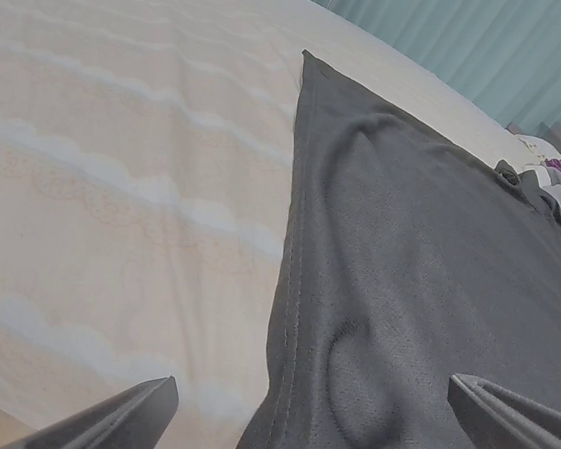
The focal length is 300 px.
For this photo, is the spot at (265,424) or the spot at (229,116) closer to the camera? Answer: the spot at (265,424)
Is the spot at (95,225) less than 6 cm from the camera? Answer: no
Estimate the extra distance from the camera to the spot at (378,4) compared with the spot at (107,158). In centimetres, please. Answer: 115.0 cm
